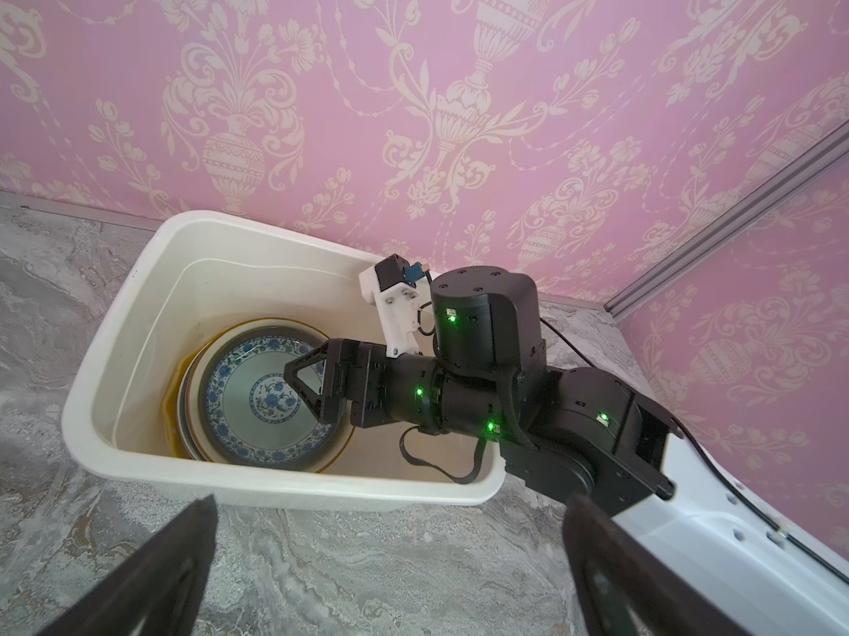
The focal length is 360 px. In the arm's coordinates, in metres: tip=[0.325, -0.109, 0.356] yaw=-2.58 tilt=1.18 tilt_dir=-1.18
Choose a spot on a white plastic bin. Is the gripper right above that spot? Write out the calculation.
White plastic bin: at (222, 270)
Spot straight below the gripper: (253, 595)
Gap right in the picture ≈ -0.101 m
Gap up in the picture ≈ 0.260 m
Picture right, in the arm's axes = (cos(yaw), sin(yaw)) = (cos(-2.58), sin(-2.58)) = (-0.846, -0.533)
Picture up, in the arm's axes = (-sin(yaw), cos(yaw)) = (0.533, -0.846)
Move = gap right · picture right + gap up · picture up = -0.101 · (-0.846, -0.533) + 0.260 · (0.533, -0.846) = (0.224, -0.166) m
New position = tip + move = (0.325, -0.109) + (0.224, -0.166) = (0.549, -0.275) m
Length of the move = √(0.224² + (-0.166)²) = 0.279 m
Lined up (within 0.02 m)? 0.279 ≥ 0.02, so no
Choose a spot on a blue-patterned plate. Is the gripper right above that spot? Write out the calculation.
Blue-patterned plate: at (261, 427)
Spot straight below the gripper: (253, 595)
Gap right in the picture ≈ -0.026 m, ignoring height (the point only appears right of the landing spot because of the viewpoint)
Gap up in the picture ≈ 0.130 m
Picture right, in the arm's axes = (cos(yaw), sin(yaw)) = (cos(-2.58), sin(-2.58)) = (-0.846, -0.533)
Picture up, in the arm's axes = (-sin(yaw), cos(yaw)) = (0.533, -0.846)
Move = gap right · picture right + gap up · picture up = -0.026 · (-0.846, -0.533) + 0.130 · (0.533, -0.846) = (0.091, -0.096) m
New position = tip + move = (0.325, -0.109) + (0.091, -0.096) = (0.416, -0.205) m
Length of the move = √(0.091² + (-0.096)²) = 0.132 m
Lined up (within 0.02 m)? 0.132 ≥ 0.02, so no
